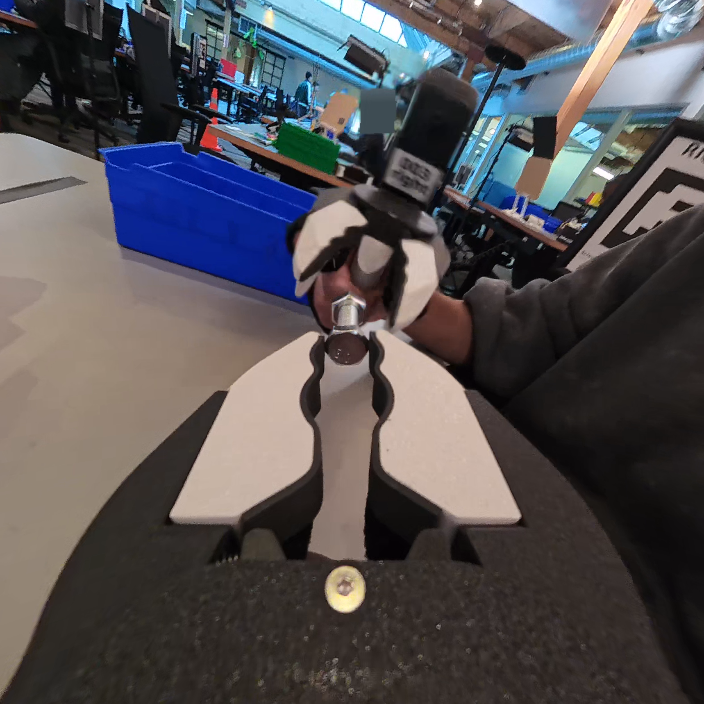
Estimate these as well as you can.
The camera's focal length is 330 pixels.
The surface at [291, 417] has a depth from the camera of 0.08 m.
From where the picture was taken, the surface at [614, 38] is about 3.13 m away.
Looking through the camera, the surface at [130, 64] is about 3.34 m away.
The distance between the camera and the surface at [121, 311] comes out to 0.32 m.
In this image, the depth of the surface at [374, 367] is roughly 0.11 m.
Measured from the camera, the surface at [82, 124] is 3.23 m away.
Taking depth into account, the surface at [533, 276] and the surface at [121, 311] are 2.66 m apart.
